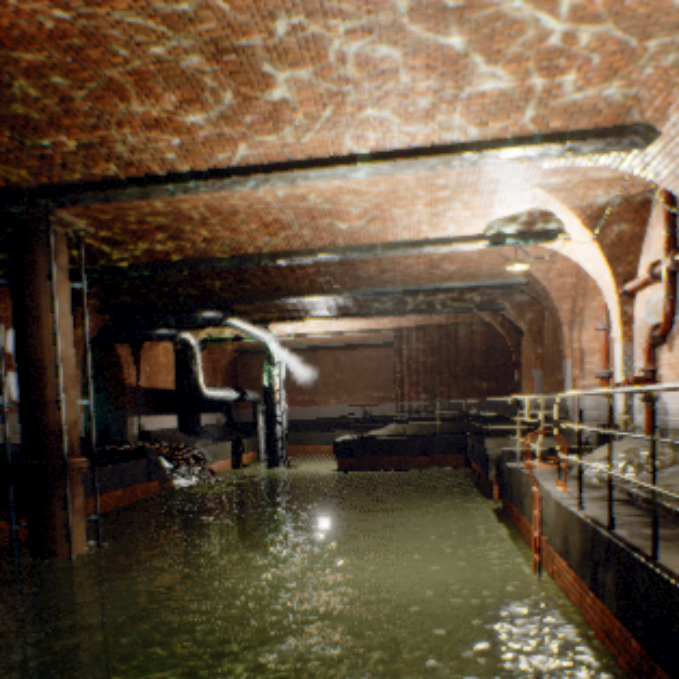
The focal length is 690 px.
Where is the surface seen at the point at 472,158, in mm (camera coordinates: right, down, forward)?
(1623, -2161, 9313)

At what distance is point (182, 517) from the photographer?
22.9 m

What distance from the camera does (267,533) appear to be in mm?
32098

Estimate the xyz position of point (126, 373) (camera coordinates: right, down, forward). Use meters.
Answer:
(-7.65, 1.30, 24.40)

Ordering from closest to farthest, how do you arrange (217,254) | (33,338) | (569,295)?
1. (33,338)
2. (217,254)
3. (569,295)

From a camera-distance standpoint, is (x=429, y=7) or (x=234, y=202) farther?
(x=234, y=202)

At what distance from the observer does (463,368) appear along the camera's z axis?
93.5ft

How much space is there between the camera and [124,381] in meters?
24.3

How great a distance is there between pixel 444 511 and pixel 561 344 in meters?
9.56

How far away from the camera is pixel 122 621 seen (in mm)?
17223

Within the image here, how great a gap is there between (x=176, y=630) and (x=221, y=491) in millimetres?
9306

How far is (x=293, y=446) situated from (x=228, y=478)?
8.77 m

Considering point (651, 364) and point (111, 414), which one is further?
point (111, 414)

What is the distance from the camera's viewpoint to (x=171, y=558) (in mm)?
21680

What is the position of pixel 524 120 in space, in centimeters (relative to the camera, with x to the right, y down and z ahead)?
(211, -245, 878)

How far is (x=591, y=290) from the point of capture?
1723 centimetres

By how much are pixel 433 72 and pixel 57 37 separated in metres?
3.74

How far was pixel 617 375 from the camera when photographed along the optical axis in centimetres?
1381

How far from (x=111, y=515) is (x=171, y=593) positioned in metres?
4.64

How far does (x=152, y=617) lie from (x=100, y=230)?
11.2 metres

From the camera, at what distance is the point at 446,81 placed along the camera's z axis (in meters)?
8.07

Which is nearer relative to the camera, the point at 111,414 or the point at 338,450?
the point at 111,414

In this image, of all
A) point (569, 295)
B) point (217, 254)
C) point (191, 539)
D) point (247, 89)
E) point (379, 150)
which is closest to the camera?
point (247, 89)
